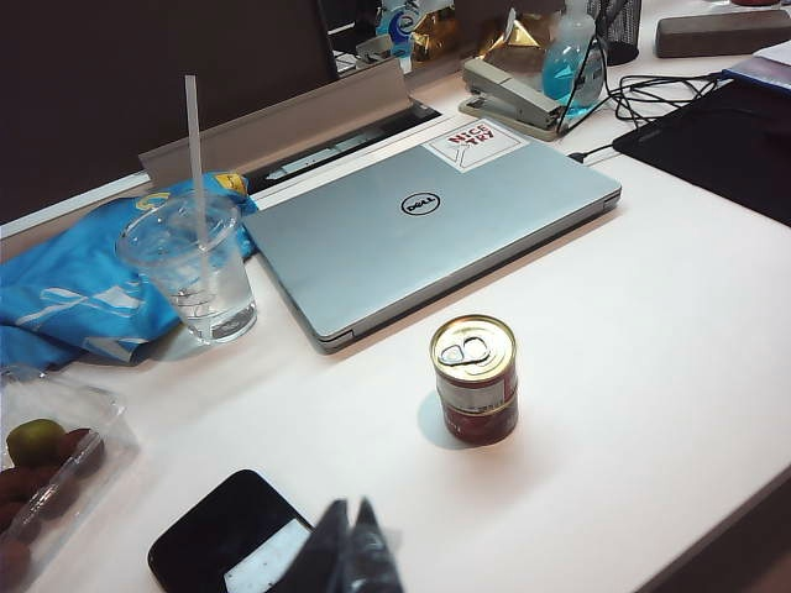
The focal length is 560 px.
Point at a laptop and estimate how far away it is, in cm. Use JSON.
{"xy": [377, 241], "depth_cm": 53.4}
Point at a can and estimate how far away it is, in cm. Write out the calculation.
Location: (473, 349)
Opposite edges: (472, 315), (476, 443)
Size in pixels = √((476 − 472)² + (443 − 315)²) = 128 px
Actual size ≈ 8.7 cm
Distance from the camera = focal length × actual size / size in pixels = 560 × 8.7 / 128 = 38.1 cm
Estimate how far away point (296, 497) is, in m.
0.373
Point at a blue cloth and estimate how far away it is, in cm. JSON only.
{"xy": [72, 299], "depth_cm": 50.7}
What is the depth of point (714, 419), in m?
0.368
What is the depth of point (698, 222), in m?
0.513
